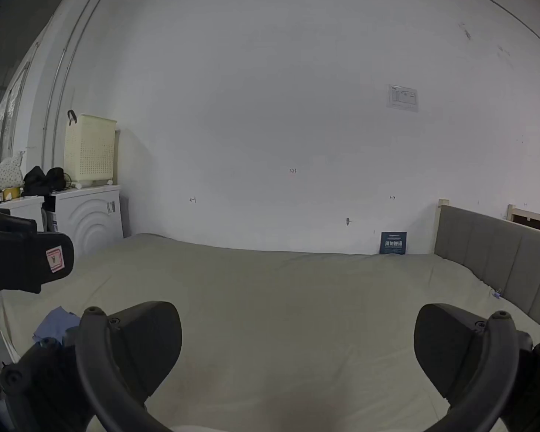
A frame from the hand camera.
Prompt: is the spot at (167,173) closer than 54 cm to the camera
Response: Nope.

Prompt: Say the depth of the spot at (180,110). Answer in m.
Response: Approximately 1.226 m.

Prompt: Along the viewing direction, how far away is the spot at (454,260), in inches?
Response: 30.8 in.

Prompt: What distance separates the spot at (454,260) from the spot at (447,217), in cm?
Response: That's roughly 26.2 cm.

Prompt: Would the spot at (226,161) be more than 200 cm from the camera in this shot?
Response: Nope.

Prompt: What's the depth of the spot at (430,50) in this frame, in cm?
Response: That's 84.5 cm.

